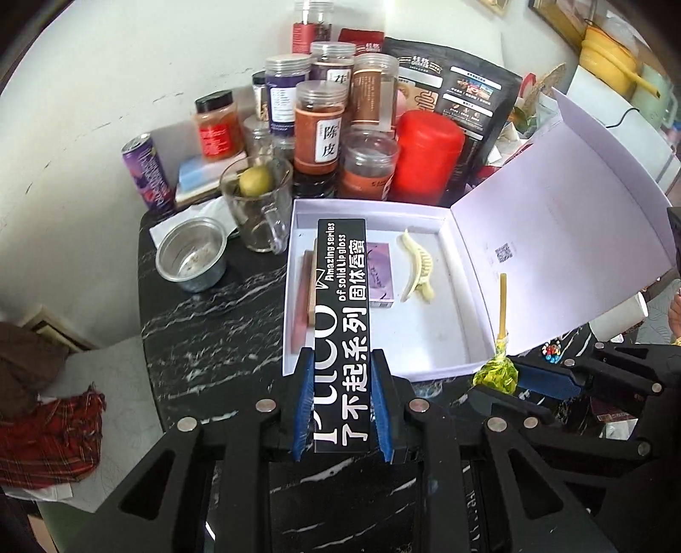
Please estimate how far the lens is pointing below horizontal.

~57°

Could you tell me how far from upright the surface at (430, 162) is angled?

~0°

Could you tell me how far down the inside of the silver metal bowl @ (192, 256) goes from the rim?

~2 inches

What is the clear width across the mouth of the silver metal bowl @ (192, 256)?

~4 inches

